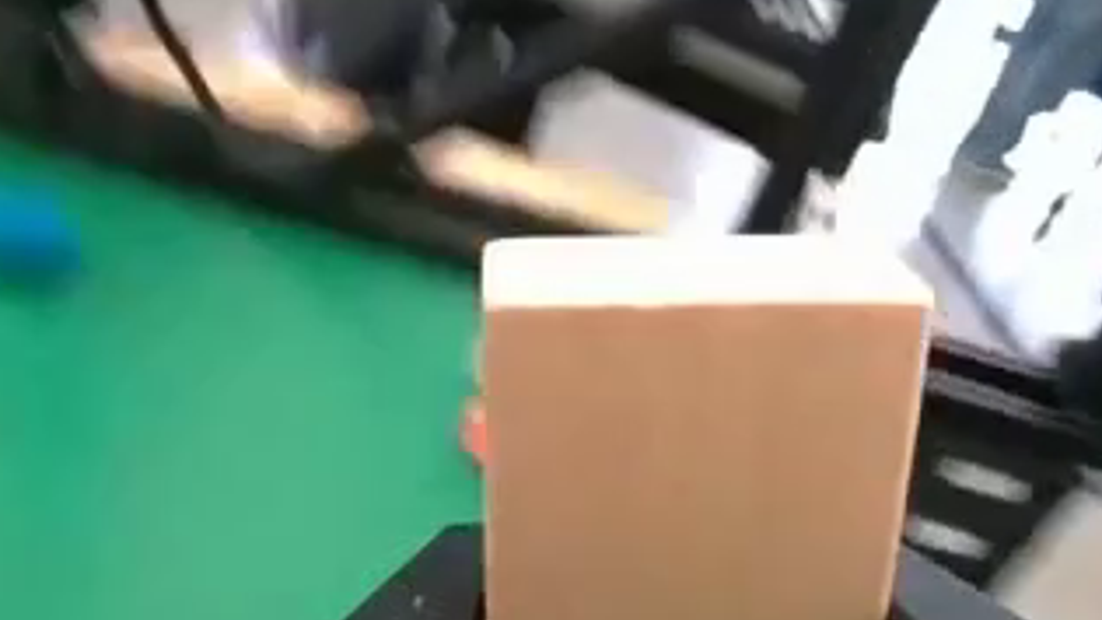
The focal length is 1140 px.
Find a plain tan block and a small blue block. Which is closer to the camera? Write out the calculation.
Plain tan block: at (704, 366), depth ≈ 7.5 cm
Small blue block: at (19, 222), depth ≈ 42.1 cm
Comparison: 7.5 < 42.1
Answer: plain tan block
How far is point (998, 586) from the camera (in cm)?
65.7
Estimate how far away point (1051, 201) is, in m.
3.985
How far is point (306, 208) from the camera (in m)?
0.524
